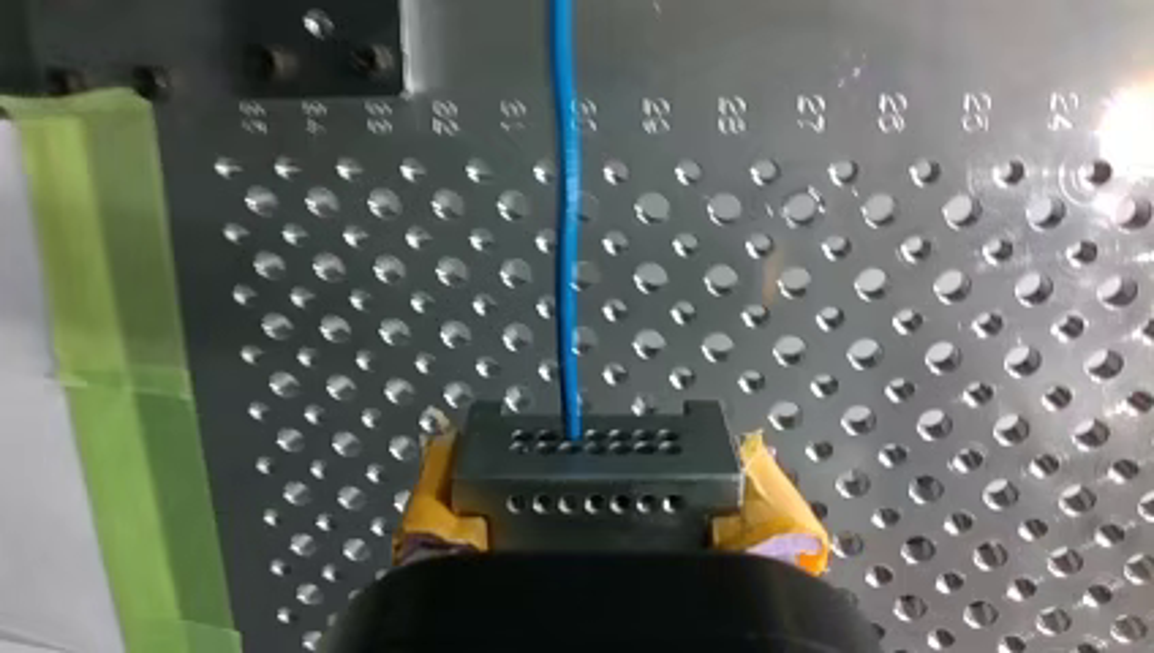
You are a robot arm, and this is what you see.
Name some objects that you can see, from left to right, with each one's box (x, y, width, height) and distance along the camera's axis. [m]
1. green tape: [0, 90, 242, 563]; 0.259 m
2. black metal bracket: [0, 0, 406, 101]; 0.239 m

